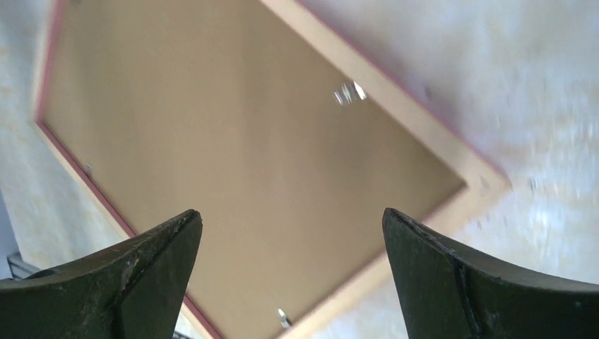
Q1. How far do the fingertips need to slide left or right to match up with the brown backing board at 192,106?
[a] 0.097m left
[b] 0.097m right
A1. [a]

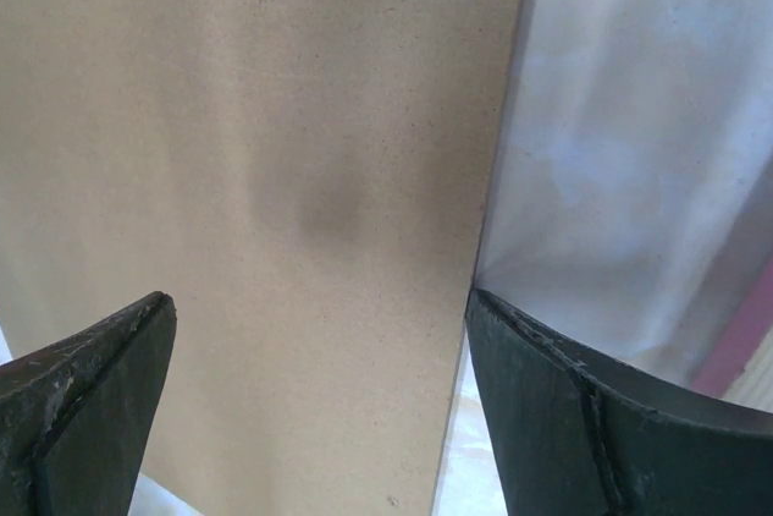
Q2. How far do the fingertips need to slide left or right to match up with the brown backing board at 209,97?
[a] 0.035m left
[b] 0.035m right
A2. [a]

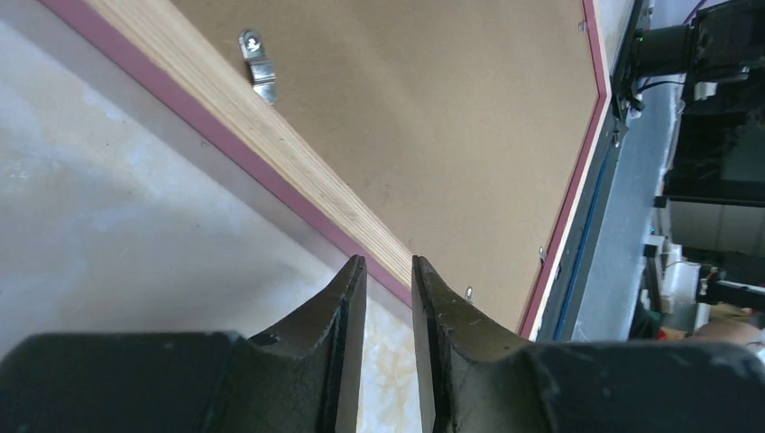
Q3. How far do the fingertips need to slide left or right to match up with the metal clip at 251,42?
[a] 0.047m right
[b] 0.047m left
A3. [b]

